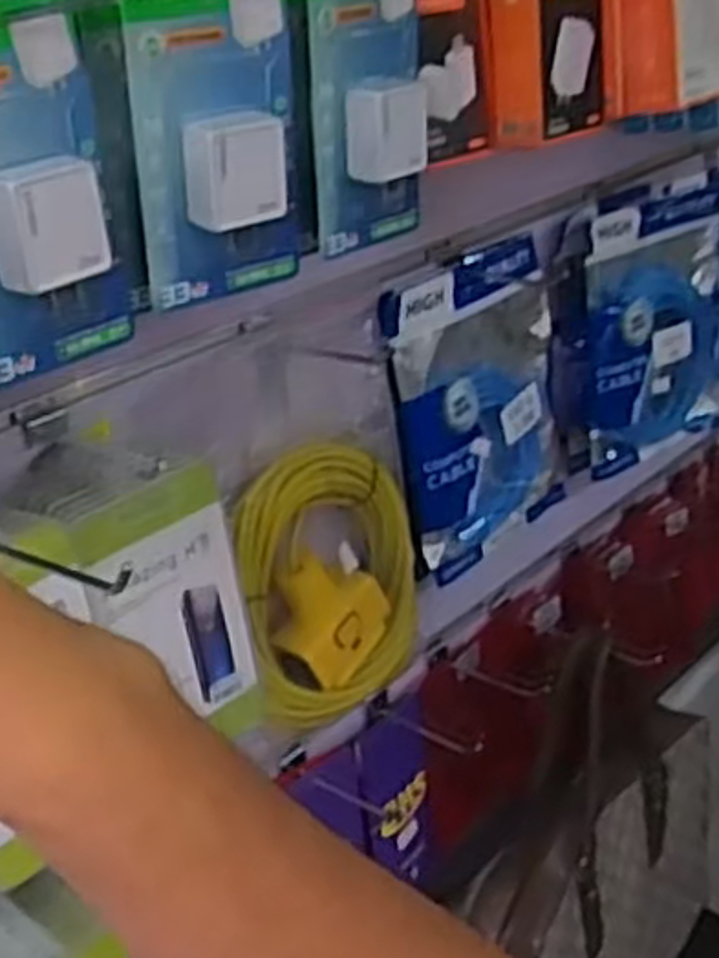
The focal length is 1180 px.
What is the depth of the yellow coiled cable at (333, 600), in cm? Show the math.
Endpoints: (302, 444), (356, 706)
True size ~ 17.9 cm
Size in the image = sqrt((356 - 302)**2 + (706 - 444)**2) = 268 px
Depth = focal length * true size / size in the image = 1180 * 17.9 / 268 = 78.8 cm
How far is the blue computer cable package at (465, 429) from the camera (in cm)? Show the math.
Endpoints: (415, 272), (465, 571)
True size ~ 22.6 cm
Size in the image = sqrt((465 - 415)**2 + (571 - 272)**2) = 303 px
Depth = focal length * true size / size in the image = 1180 * 22.6 / 303 = 88.0 cm
